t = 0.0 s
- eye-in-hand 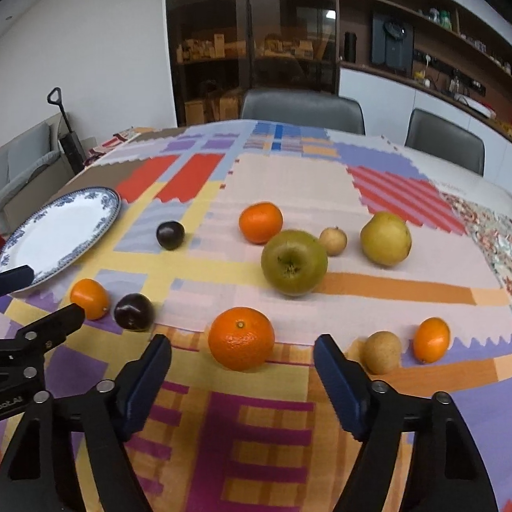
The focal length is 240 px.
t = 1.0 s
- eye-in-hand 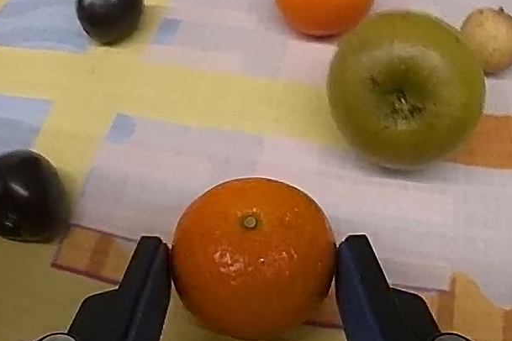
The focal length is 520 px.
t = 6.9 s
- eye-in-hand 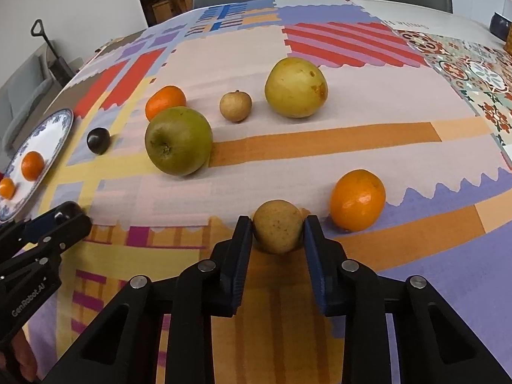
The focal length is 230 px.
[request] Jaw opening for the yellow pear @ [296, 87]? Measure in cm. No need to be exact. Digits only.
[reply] 5
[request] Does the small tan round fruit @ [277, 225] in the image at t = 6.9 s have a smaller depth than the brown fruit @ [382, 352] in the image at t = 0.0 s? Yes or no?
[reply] yes
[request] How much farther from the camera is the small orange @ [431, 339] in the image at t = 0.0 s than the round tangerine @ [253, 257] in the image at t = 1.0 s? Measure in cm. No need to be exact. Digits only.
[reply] 2
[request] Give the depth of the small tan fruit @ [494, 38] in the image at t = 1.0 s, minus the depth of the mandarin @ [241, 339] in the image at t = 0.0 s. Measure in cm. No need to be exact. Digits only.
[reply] 5
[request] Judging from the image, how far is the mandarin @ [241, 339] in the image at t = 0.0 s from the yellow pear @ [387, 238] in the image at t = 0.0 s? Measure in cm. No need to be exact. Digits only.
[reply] 15
